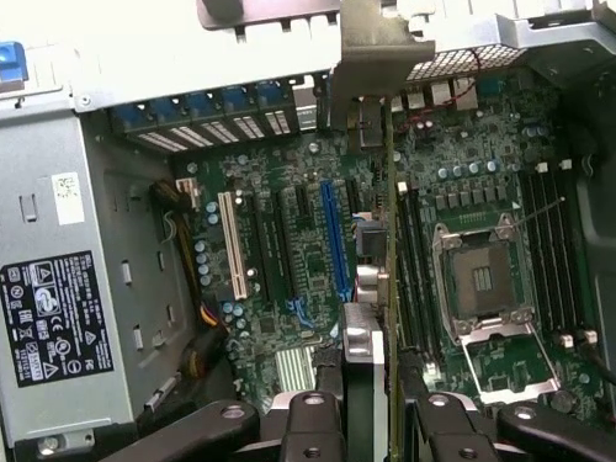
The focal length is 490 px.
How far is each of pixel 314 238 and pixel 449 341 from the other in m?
0.141

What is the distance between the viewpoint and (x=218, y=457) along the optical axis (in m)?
0.100

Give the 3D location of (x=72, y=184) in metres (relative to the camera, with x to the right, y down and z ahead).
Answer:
(-0.122, -0.024, 0.257)

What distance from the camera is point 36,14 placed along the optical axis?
419 mm

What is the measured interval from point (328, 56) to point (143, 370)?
7.99 inches

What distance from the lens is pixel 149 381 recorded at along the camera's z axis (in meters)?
0.290

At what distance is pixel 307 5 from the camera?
0.410 m

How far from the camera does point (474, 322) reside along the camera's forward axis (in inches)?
15.52

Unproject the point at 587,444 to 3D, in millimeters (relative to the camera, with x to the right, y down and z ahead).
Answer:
(55, 42, 92)

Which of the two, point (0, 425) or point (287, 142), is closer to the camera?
point (0, 425)

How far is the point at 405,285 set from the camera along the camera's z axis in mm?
397

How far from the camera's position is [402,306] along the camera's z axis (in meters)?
0.398

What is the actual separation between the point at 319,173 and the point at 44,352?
0.229m

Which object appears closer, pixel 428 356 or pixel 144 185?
pixel 144 185

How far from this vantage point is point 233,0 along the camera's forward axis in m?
0.386

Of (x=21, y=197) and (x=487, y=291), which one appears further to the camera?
(x=487, y=291)

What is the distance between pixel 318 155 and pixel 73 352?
0.743 ft

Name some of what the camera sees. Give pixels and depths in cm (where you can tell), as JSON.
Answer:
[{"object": "CPU socket", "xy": [479, 286], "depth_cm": 39.5}, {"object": "motherboard", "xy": [277, 237], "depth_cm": 39.8}, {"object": "gpu", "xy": [365, 366]}]
